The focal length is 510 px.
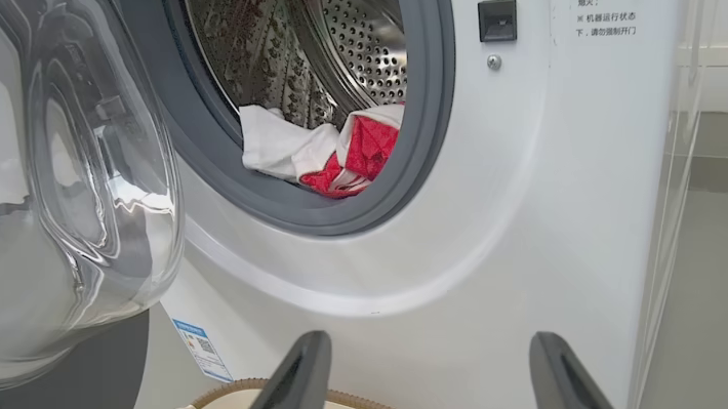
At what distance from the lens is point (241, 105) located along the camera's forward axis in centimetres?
56.9

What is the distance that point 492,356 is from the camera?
40.4cm

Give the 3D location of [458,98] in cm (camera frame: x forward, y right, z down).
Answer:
(33.3, 6.2, -6.8)

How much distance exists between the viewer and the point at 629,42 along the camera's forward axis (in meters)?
0.247

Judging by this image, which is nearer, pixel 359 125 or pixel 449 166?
pixel 449 166

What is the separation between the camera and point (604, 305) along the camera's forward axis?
32.2 cm

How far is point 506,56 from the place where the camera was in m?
0.302

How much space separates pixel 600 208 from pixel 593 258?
0.037m

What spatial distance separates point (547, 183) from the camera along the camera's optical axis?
12.01 inches

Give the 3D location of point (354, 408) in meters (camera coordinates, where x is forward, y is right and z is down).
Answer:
(0.489, -0.010, 0.206)

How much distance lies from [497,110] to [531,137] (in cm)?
2.8

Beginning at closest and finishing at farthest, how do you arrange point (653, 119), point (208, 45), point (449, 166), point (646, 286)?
point (653, 119) < point (646, 286) < point (449, 166) < point (208, 45)

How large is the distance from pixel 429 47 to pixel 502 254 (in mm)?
146

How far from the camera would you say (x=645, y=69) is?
9.74 inches

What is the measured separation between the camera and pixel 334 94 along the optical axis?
740 millimetres

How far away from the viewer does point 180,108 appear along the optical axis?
1.681ft

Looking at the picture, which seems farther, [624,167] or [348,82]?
[348,82]

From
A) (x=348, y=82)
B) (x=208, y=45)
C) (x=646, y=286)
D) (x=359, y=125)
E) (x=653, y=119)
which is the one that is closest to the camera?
(x=653, y=119)

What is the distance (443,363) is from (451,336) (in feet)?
0.127

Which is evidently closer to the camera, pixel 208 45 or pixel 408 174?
pixel 408 174

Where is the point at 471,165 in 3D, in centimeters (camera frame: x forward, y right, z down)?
(35.1, 7.5, -2.6)

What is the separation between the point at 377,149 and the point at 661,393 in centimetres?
46.0

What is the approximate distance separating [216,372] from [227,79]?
41.7 centimetres
